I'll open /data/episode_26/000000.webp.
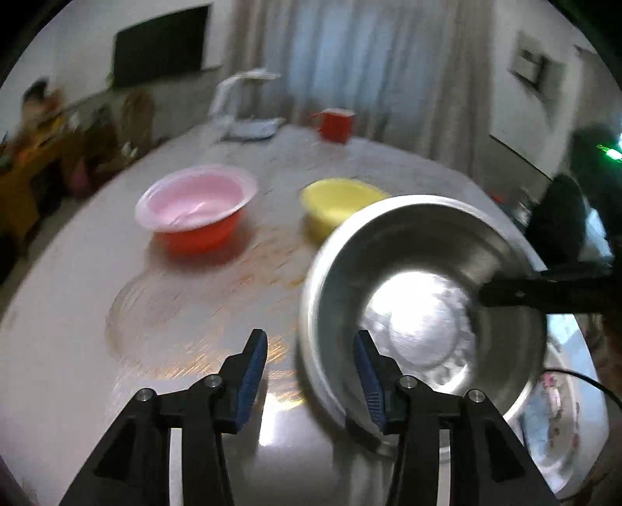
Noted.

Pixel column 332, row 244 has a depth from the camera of 0.13 m.
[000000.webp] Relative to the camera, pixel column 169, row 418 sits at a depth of 0.06 m.
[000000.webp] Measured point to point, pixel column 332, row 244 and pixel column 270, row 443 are 0.13 m apart.
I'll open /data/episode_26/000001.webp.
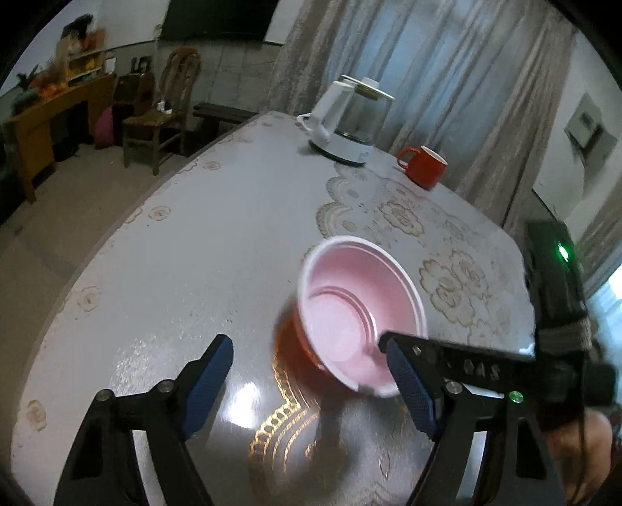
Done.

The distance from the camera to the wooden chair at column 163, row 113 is 1.26 m.
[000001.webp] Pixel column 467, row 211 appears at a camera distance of 0.58 m.
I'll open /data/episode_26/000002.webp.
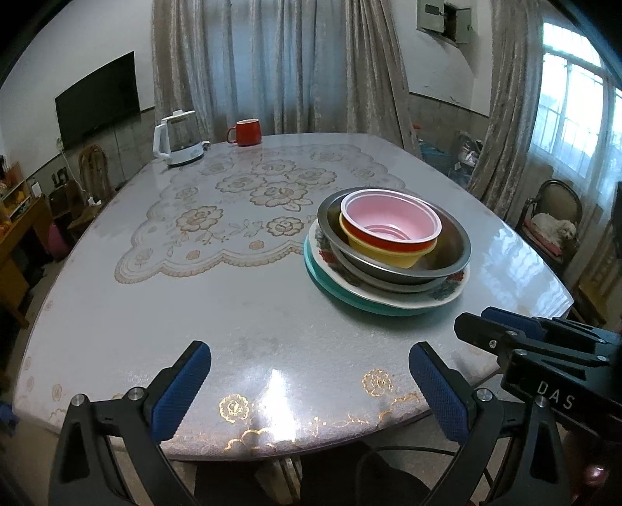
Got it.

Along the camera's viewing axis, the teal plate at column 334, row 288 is 0.25 m out.
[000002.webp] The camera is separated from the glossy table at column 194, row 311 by 0.24 m.
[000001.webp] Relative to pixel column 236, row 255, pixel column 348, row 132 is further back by 0.18 m.
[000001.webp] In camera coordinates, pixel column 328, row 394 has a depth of 0.17 m.
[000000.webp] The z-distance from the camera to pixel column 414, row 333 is 0.15 m.
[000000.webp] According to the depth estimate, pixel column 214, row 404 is 0.07 m from the camera.
